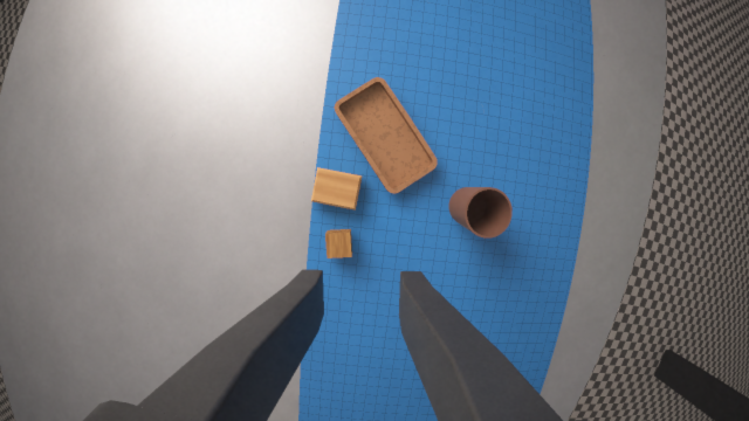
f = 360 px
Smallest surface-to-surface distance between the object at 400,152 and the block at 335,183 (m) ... 0.009
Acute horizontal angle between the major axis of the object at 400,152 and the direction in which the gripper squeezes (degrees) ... 56
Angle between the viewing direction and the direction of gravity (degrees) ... 6
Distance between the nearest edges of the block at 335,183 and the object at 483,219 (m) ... 0.069
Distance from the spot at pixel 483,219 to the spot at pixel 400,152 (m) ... 0.080
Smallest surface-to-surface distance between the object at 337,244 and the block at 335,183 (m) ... 0.016
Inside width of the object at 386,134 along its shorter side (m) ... 0.036
